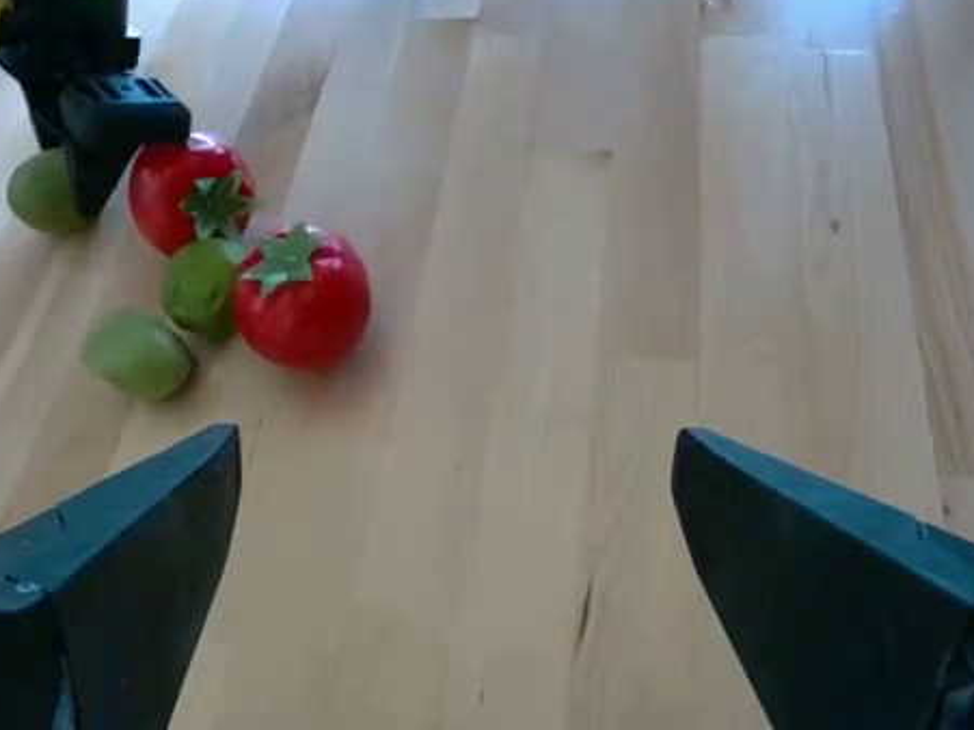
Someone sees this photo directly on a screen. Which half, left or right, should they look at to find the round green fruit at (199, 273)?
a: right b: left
b
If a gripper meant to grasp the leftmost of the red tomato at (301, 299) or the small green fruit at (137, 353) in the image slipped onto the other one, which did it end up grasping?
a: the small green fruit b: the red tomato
b
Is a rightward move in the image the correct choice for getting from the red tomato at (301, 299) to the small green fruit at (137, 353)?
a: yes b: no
b
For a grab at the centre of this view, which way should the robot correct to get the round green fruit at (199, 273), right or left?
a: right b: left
b
